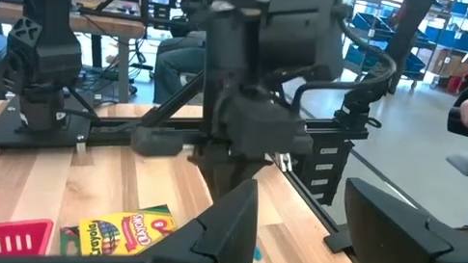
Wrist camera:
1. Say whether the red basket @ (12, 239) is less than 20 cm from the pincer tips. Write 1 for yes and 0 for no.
0
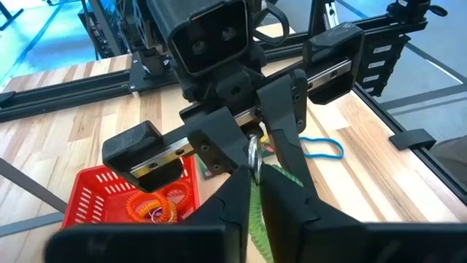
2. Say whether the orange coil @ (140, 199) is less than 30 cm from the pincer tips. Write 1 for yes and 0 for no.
1
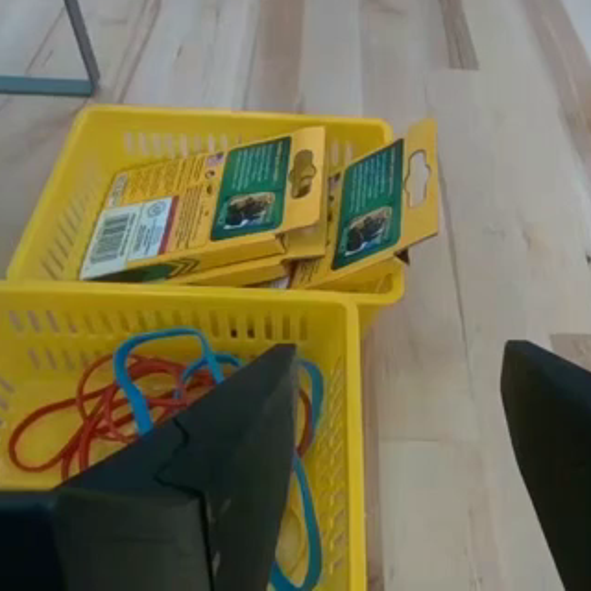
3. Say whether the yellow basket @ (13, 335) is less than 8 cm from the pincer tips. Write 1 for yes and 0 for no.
0
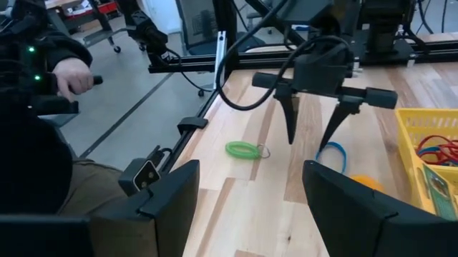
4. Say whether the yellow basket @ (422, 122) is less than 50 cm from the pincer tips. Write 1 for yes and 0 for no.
1
